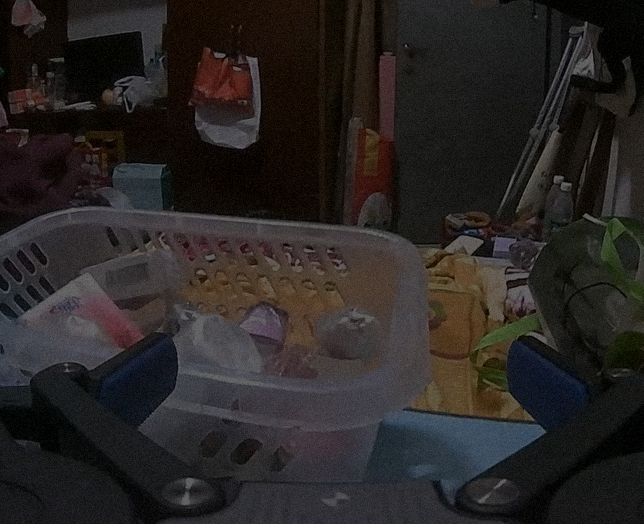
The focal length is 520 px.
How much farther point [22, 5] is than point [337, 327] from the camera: 2.21 meters.
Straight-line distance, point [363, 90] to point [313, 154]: 0.47 meters.
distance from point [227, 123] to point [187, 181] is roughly 0.40 meters
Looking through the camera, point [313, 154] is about 2.42 meters away.
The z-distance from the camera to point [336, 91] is 2.49 meters.
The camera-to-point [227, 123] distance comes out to 2.40 meters.
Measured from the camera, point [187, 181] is 2.60 meters away.
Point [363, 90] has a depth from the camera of 2.56 meters.
